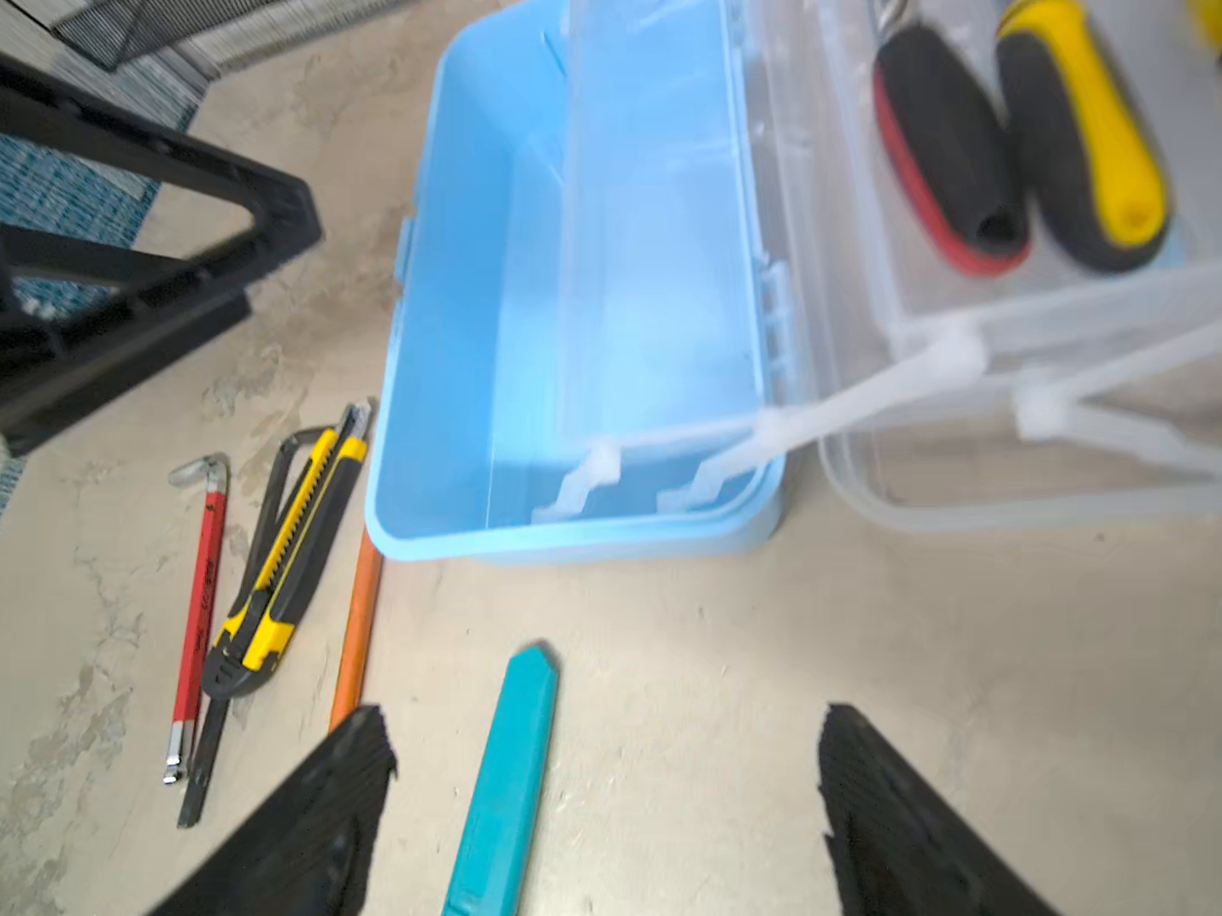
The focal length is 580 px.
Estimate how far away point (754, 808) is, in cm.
20.1
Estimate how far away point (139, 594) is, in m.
0.380
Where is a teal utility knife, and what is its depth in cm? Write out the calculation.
Location: (506, 790)
Endpoints: (476, 786), (540, 802)
Size in pixels = sqrt((540 - 476)^2 + (802 - 786)^2) = 66 px
Physical size: about 2.7 cm
Depth = focal length * physical size / size in pixels = 580 * 2.7 / 66 = 23.7 cm
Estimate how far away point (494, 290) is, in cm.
32.2
